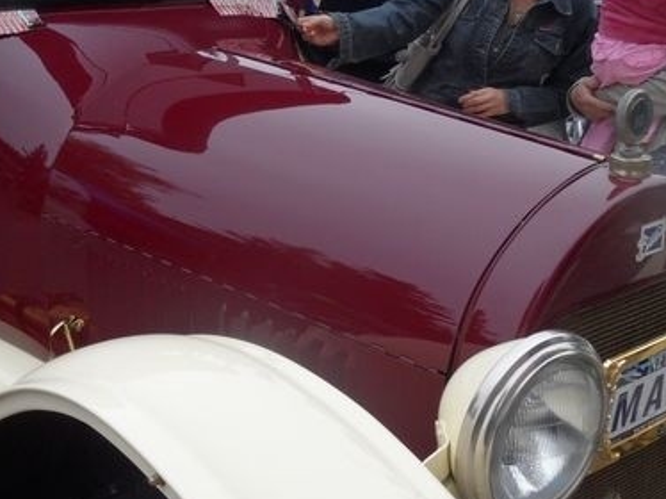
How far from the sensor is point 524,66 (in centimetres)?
294

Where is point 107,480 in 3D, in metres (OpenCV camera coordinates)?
(-0.41, 0.42, 1.96)

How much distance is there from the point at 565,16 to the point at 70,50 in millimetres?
1358

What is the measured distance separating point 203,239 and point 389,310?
390 millimetres

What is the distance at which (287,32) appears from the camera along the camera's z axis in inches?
107

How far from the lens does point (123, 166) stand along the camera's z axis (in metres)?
2.01

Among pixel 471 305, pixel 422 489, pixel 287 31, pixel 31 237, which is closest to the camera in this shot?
pixel 422 489

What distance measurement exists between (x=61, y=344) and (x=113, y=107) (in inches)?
18.9

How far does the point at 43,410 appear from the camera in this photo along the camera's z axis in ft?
5.31

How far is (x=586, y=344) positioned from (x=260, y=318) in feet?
1.84

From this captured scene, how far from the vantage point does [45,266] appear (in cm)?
212

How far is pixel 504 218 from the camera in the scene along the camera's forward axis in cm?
169

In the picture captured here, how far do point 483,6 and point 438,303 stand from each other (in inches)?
59.5

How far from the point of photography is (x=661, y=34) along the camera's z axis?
2.85 metres

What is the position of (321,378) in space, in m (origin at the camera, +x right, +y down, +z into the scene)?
(-0.02, 0.19, 1.61)

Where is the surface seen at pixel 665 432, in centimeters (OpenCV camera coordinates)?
(56, 31, 186)

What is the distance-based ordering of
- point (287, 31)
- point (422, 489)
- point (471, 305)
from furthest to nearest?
point (287, 31)
point (471, 305)
point (422, 489)

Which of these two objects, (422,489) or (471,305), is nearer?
(422,489)

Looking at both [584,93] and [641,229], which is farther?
[584,93]

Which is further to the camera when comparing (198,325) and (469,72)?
(469,72)

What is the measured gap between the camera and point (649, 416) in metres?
1.81

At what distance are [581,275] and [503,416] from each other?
1.16 ft

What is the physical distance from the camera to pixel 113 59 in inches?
88.9
